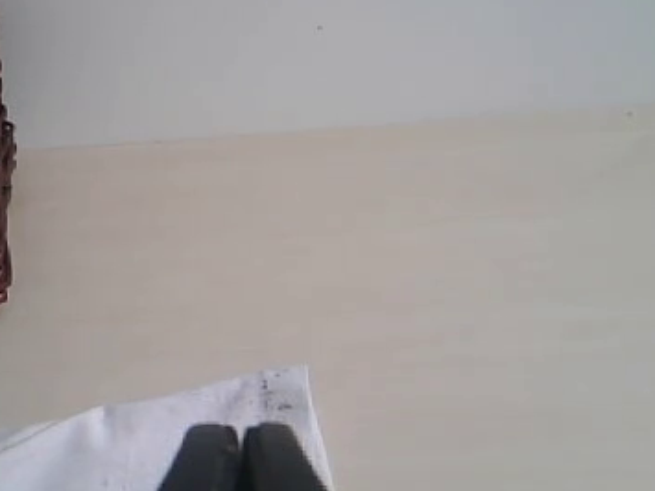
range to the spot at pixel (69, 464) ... 38.4 cm
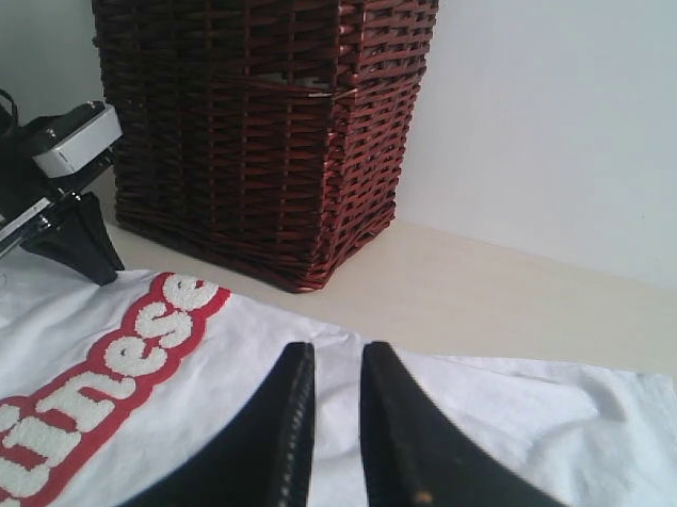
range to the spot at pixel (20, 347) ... 40.1 cm
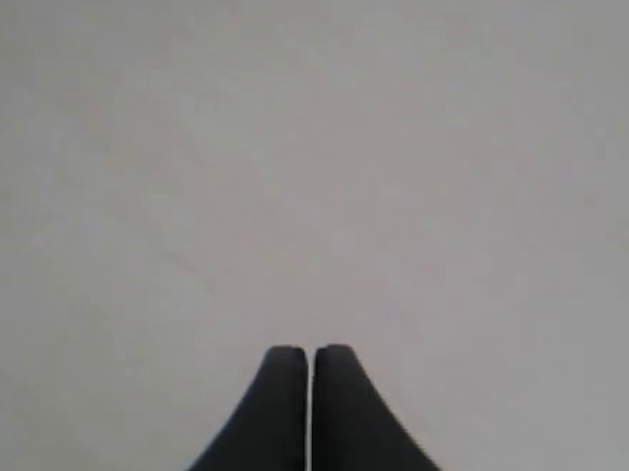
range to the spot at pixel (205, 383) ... 22.1 cm
